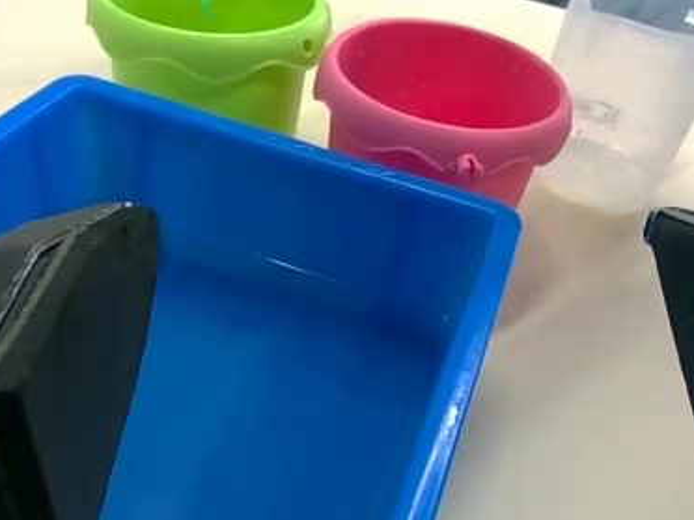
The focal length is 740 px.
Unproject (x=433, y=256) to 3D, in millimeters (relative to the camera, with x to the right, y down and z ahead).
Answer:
(33, -2, 288)

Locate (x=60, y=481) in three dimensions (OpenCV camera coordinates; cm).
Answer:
(-2.5, 1.9, 6.5)

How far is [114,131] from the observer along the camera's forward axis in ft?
1.030

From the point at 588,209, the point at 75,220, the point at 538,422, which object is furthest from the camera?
the point at 588,209

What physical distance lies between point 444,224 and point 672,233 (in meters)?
0.188

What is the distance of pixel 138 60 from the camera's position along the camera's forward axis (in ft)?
1.132

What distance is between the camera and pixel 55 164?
0.996ft

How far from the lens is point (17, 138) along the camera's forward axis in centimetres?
28.1

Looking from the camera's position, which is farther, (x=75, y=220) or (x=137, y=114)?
(x=137, y=114)

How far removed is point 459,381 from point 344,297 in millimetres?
102

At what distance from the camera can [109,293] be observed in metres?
0.078

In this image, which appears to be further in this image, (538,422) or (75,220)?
(538,422)

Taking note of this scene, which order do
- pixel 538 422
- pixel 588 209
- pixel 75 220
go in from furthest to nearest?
pixel 588 209 → pixel 538 422 → pixel 75 220

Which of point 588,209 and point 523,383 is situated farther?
point 588,209

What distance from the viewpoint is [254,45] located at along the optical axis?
1.096 feet

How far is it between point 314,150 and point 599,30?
0.201 m

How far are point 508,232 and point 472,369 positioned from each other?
6.6 centimetres

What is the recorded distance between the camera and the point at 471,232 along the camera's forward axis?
0.279 metres

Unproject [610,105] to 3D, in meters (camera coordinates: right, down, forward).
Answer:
(0.150, -0.088, 0.415)

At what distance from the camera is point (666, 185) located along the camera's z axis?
1.557ft

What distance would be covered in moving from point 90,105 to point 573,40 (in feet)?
0.866

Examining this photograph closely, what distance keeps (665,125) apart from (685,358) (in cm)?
36.4

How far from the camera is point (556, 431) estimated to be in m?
0.292
